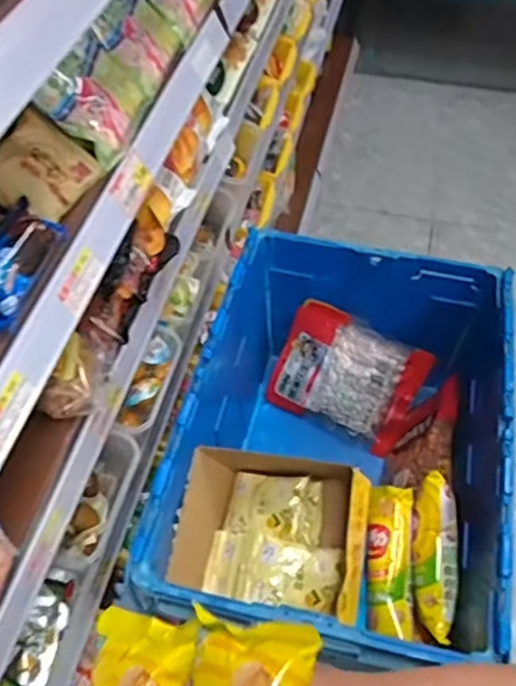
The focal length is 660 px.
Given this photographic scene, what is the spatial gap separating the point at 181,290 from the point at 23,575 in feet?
1.60

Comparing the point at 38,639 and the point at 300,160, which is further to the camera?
the point at 300,160

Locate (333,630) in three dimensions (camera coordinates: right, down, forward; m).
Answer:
(0.079, 0.301, 0.694)

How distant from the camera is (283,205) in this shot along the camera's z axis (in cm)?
188.4

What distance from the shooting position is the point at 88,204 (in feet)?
2.04

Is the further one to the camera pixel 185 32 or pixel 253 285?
pixel 253 285

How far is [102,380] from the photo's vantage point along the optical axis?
67.5 centimetres

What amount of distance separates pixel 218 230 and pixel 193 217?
9.66 inches

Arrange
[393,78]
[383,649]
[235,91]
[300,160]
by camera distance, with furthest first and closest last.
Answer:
[393,78]
[300,160]
[235,91]
[383,649]

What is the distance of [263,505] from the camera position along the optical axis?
88.4 centimetres

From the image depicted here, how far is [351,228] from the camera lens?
87.70 inches

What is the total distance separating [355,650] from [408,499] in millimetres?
223

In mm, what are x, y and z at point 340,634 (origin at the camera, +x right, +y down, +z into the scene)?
(86, 303, 691)

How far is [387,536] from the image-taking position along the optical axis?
2.781 ft

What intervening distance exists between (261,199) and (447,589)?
0.93 m

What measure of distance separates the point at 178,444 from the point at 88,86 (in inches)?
16.42

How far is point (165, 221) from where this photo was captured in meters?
0.80

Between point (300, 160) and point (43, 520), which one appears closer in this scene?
point (43, 520)

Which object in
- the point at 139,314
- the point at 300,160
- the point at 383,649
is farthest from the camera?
the point at 300,160

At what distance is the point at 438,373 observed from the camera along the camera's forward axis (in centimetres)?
119.1

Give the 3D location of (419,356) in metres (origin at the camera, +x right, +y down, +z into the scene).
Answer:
(0.273, 0.023, 1.122)

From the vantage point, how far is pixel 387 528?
2.790 ft

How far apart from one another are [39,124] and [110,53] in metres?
0.14
